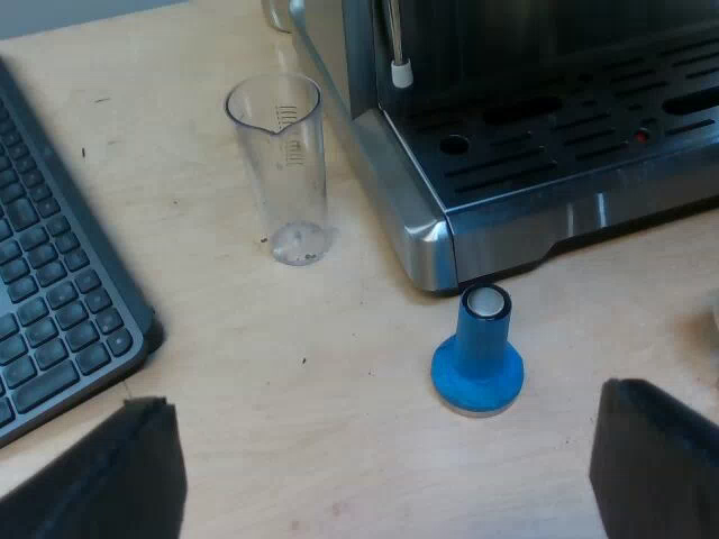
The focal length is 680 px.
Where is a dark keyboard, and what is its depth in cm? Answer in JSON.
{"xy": [51, 292], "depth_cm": 41.9}
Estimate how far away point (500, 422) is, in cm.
36.6
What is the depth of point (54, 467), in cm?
9.1
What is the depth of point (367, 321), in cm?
41.4
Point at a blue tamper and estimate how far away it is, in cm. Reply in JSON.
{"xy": [481, 358], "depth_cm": 34.6}
